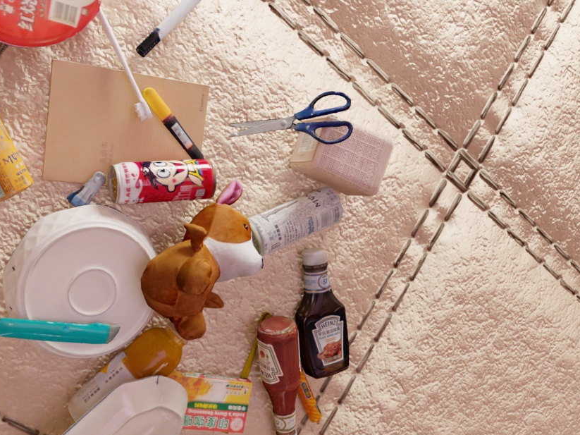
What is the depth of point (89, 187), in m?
0.808
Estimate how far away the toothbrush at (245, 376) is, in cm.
96.0
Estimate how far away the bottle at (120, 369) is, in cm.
84.7
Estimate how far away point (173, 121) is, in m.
0.845
